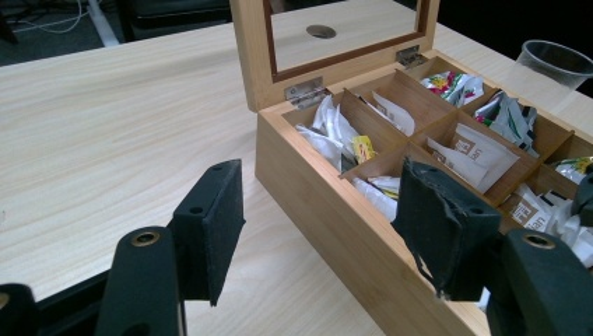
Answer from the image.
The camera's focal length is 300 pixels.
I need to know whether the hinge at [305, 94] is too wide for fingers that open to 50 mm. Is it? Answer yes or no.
No
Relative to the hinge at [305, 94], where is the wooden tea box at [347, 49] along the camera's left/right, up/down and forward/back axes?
Right: 37 mm / up: 44 mm / forward: 21 mm
